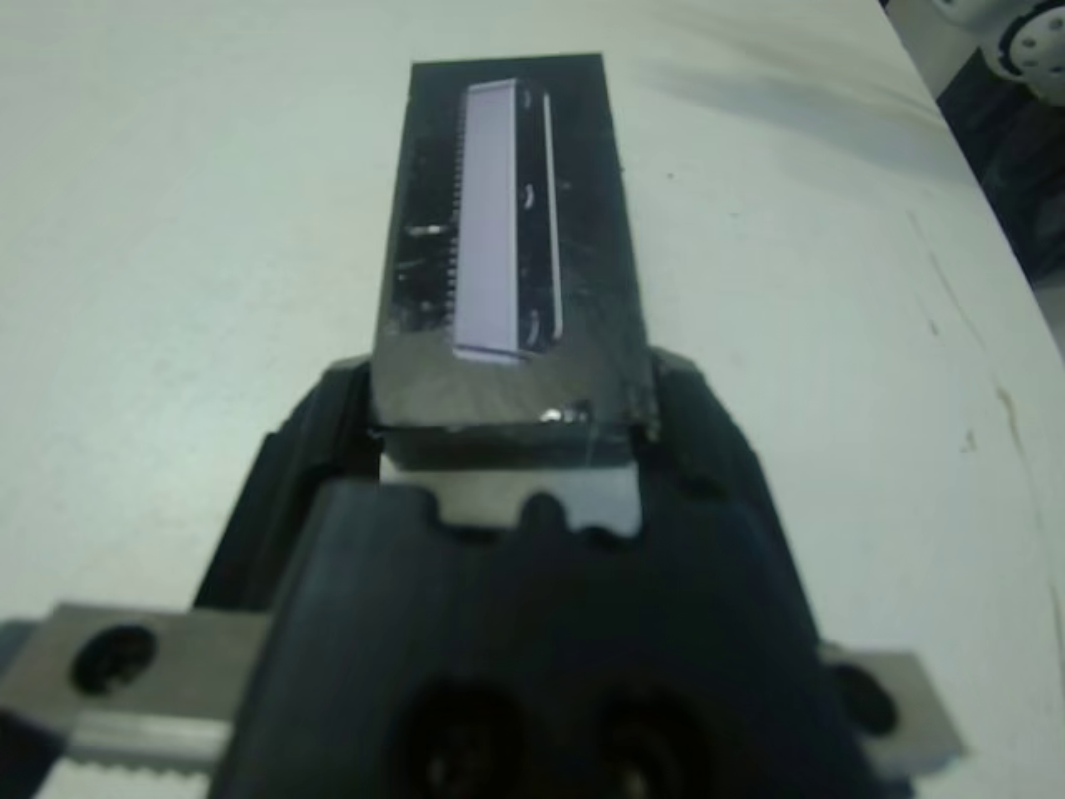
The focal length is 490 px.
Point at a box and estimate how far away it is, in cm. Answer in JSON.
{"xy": [511, 358], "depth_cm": 9.4}
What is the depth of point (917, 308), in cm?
18.0
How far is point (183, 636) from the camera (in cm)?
5.0
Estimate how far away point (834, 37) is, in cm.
30.4
